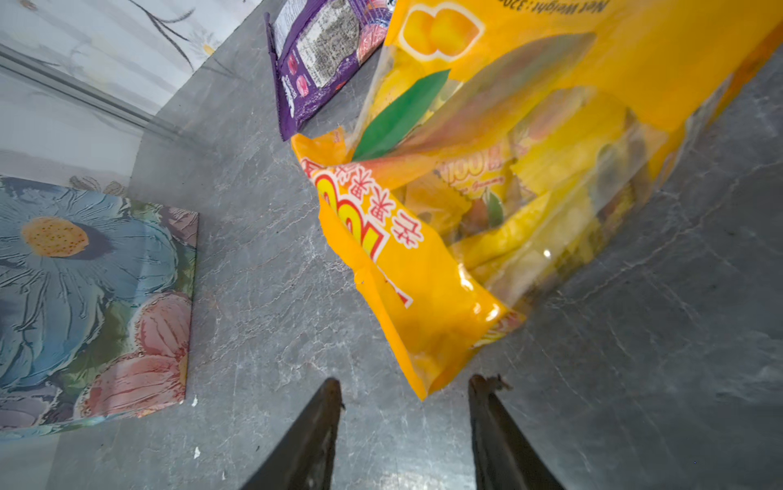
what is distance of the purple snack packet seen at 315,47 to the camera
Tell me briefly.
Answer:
Looks like 9.2in.
